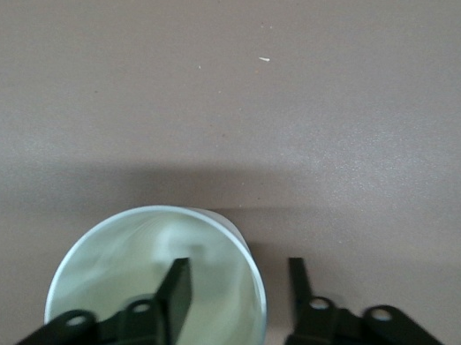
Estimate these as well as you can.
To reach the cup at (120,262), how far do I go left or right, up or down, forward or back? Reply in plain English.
5.3 cm to the left, 0.9 cm up and 0.7 cm back to get there.

